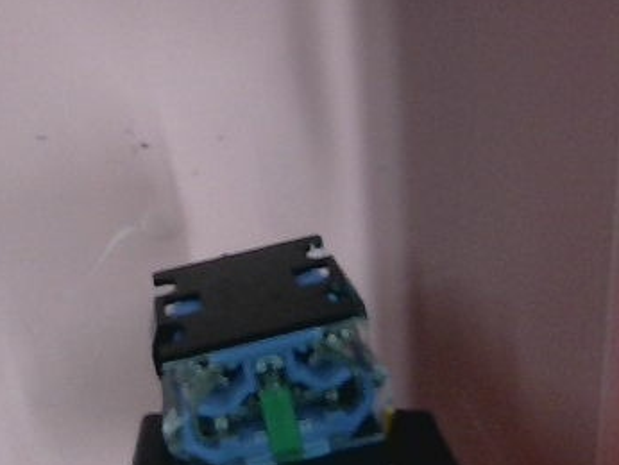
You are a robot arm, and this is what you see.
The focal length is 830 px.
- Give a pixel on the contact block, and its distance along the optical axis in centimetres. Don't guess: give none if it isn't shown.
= (265, 383), 13.0 cm
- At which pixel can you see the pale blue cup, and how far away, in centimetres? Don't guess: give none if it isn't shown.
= none
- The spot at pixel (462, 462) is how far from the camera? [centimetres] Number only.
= 23.1
